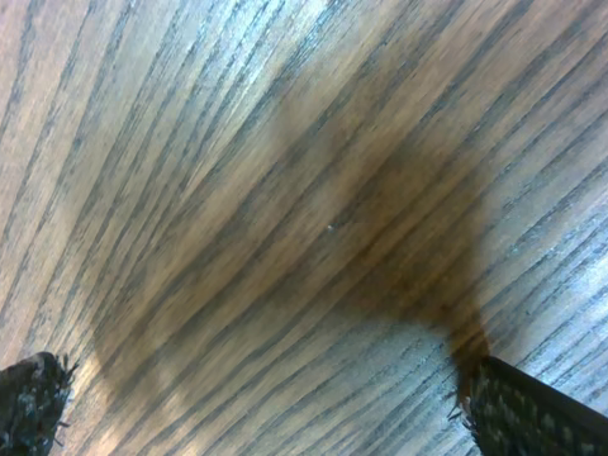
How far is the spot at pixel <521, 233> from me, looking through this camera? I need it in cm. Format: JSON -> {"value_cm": 8.8}
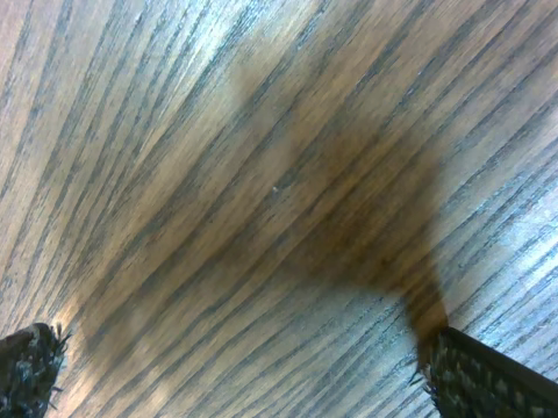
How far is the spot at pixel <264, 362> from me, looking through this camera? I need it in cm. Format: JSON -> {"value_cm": 10.7}
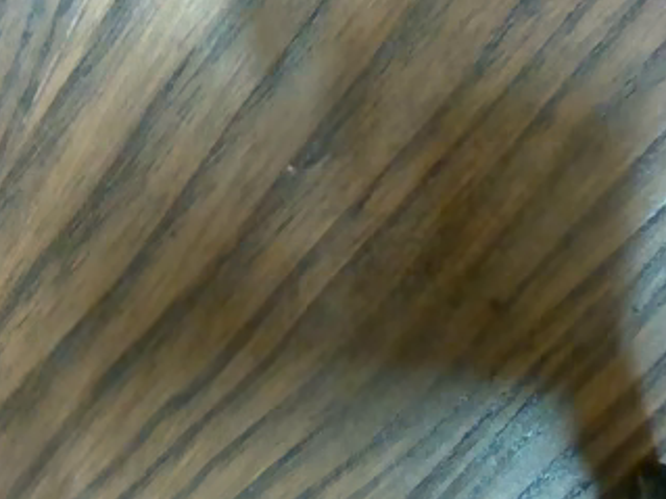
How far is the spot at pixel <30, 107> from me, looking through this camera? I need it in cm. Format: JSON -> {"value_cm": 8.4}
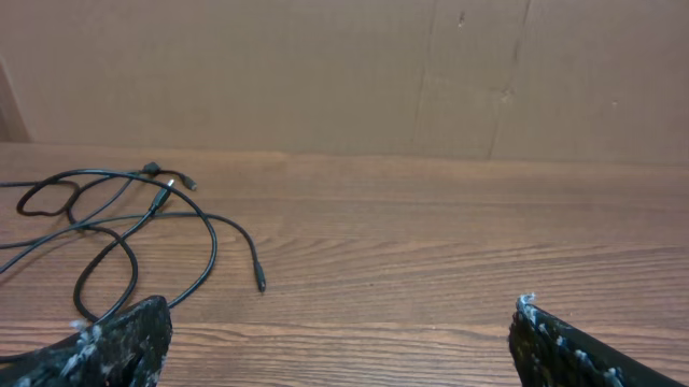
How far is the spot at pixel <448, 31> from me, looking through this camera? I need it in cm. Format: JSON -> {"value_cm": 53.0}
